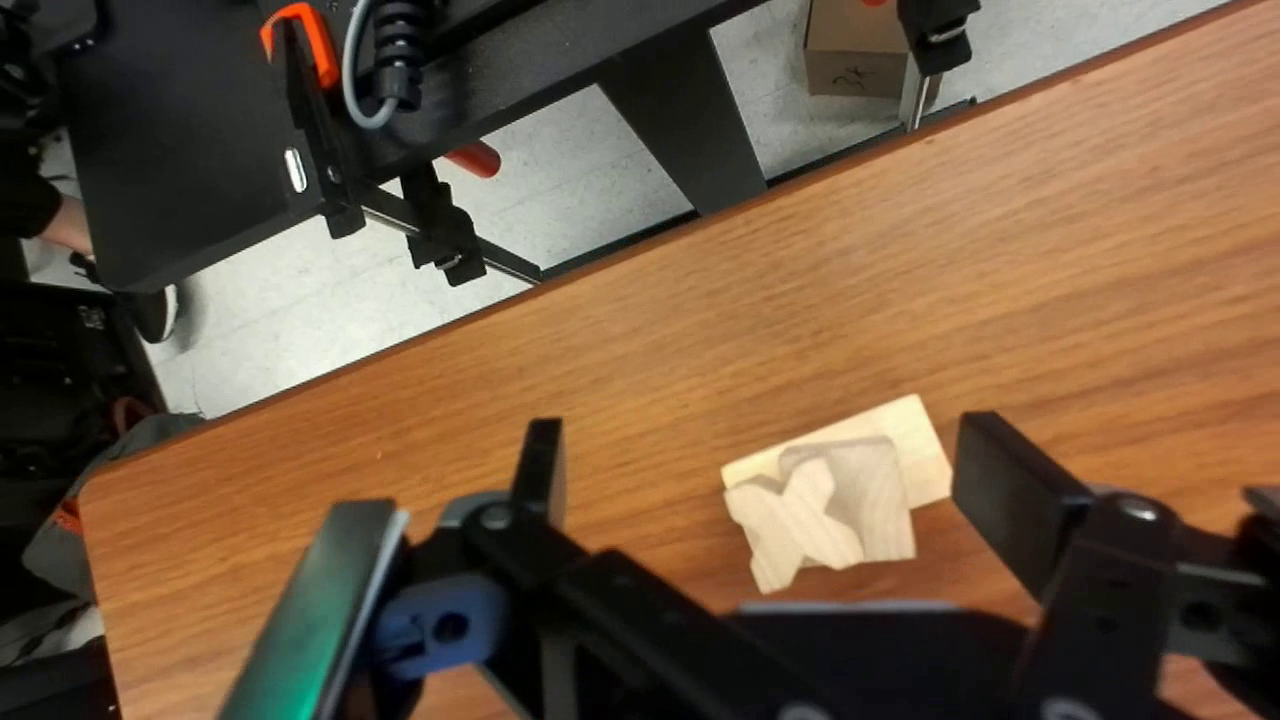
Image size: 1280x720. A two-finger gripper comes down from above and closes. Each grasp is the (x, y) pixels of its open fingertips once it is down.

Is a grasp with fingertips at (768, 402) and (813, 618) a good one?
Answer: Yes

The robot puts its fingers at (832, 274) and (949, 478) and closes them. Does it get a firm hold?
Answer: No

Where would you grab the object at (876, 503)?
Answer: [[800, 397], [879, 593]]

